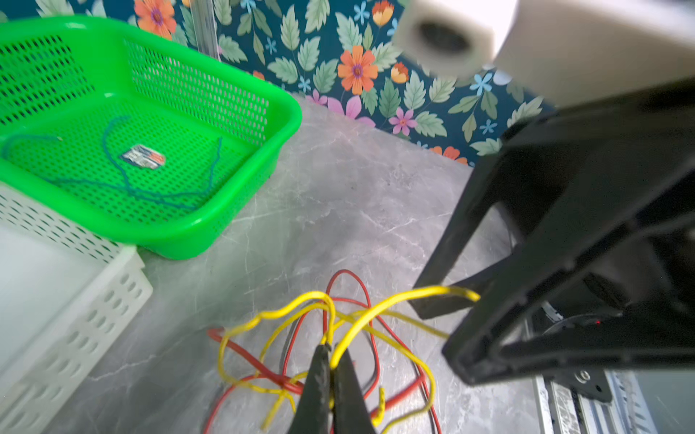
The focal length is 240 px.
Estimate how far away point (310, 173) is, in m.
0.406
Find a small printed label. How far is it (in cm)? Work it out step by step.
Location: (143, 156)
Endpoints: (128, 150), (161, 165)
Apparent size = √((161 - 128)² + (165 - 150)²) = 36 px
Physical size ≈ 5.4 cm
Depth = focal length · physical size / apparent size = 240 · 5.4 / 36 = 36.0 cm
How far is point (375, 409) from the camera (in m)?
0.063
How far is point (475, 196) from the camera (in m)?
0.105
